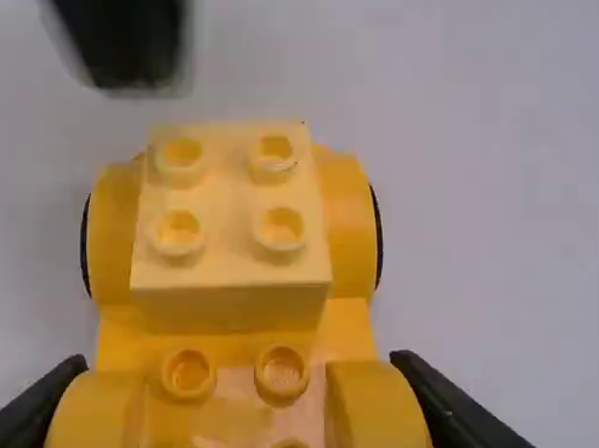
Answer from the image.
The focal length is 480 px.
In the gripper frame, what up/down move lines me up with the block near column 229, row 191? Up: 3.8 centimeters.
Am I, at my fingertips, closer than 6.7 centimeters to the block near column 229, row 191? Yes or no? Yes.
